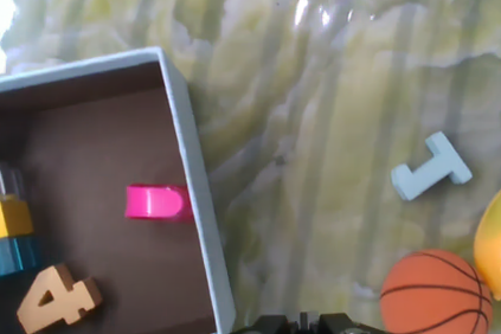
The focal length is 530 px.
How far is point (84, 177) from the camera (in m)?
0.32
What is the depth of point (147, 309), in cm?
31.6
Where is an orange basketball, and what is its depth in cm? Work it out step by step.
Pixel: (436, 308)
Edge pixels: (385, 281), (492, 317)
Apparent size = √((492 − 385)² + (317 − 281)²) = 113 px
Real size ≈ 5.7 cm
Distance from the camera = focal length × real size / apparent size = 530 × 5.7 / 113 = 26.7 cm
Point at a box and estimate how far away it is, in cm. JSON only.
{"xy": [87, 121], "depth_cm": 31.8}
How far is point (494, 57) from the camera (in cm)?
33.8
